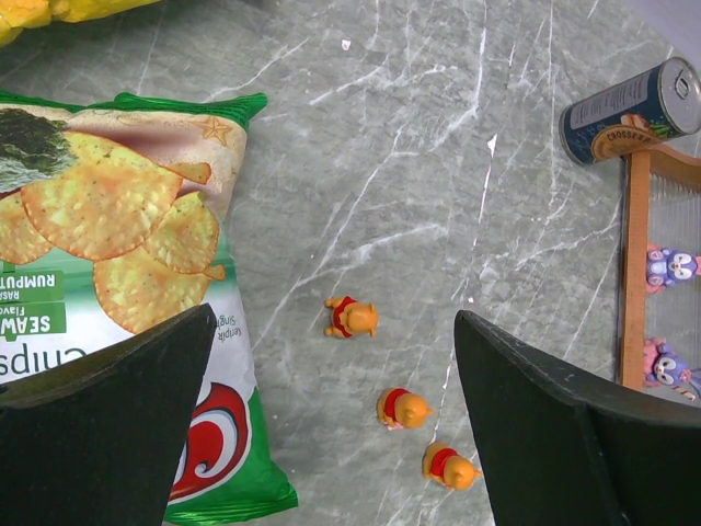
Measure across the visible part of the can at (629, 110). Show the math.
Physical size: about 6.7 cm
Opposite edges: (621, 82), (641, 147)
Size in pixels = sqrt((641 - 621)^2 + (147 - 82)^2) = 68 px
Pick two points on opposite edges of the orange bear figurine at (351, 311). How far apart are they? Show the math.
Physical size: about 2.9 cm
Opposite edges: (351, 298), (351, 336)
Size in pixels = 336 - 298 = 38 px
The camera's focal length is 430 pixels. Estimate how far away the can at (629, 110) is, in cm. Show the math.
Depth = focal length * physical size / size in pixels = 430 * 6.7 / 68 = 42.4 cm
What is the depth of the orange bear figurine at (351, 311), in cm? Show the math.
Depth = focal length * physical size / size in pixels = 430 * 2.9 / 38 = 32.8 cm
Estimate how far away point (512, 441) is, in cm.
9.4
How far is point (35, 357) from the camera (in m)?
0.198
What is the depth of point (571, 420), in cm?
6.9
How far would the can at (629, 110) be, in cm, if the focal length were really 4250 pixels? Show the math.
Depth = focal length * physical size / size in pixels = 4250 * 6.7 / 68 = 418.8 cm
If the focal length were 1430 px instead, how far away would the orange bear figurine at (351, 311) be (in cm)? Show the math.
Depth = focal length * physical size / size in pixels = 1430 * 2.9 / 38 = 109.1 cm
